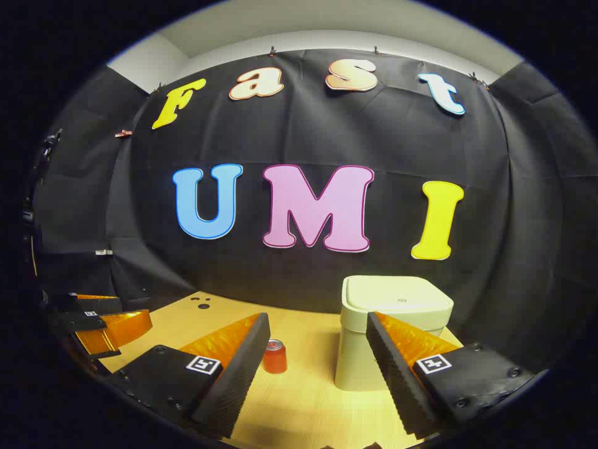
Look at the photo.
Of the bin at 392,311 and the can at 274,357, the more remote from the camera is the can.
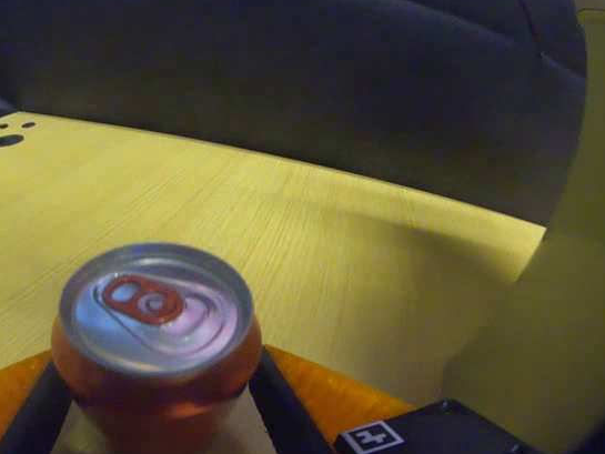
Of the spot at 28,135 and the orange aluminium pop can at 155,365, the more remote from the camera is the spot at 28,135.
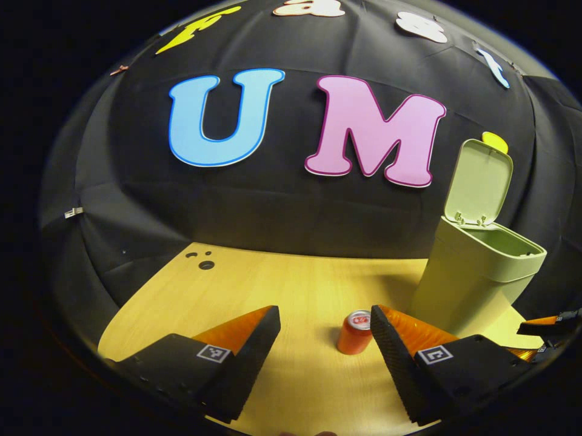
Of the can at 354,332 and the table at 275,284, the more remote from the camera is the table.
